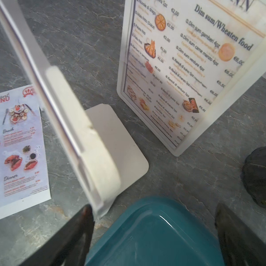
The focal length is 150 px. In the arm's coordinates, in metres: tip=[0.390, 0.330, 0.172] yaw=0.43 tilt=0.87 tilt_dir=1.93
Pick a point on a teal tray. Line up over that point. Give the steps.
Teal tray: pixel (158, 234)
Where the gripper would land: (147, 204)
Gap right in the image: about 0.019 m
Gap up in the image: about -0.038 m
Image right, in the arm's axes = (cos(yaw), sin(yaw)) = (cos(0.43), sin(0.43)) = (0.909, 0.417)
Image up, in the arm's axes = (-sin(yaw), cos(yaw)) = (-0.417, 0.909)
Move = gap right * image right + gap up * image up = 0.019 * (0.909, 0.417) + (-0.038) * (-0.417, 0.909) = (0.033, -0.027) m
Target = tip + move = (0.390, 0.330) + (0.033, -0.027) = (0.423, 0.303) m
Distance to move = sqrt(0.033^2 + (-0.027)^2) = 0.043 m
Lined up already (within 0.02 m)? 0.043 >= 0.02, so no
